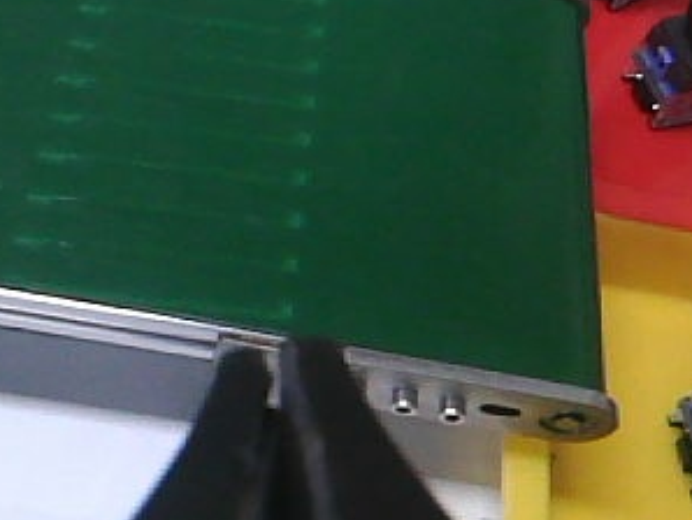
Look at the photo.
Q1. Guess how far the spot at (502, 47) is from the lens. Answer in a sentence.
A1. It's roughly 38.5 cm from the lens.

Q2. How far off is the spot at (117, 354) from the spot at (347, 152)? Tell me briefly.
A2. About 9.2 cm, straight-line.

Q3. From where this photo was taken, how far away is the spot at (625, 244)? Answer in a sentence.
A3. The spot at (625, 244) sits about 41.4 cm away.

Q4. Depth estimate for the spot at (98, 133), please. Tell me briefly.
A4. Approximately 33.8 cm.

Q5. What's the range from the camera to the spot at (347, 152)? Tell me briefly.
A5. Depth: 35.3 cm.

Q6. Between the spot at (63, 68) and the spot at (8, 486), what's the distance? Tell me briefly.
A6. Close to 12.9 cm.

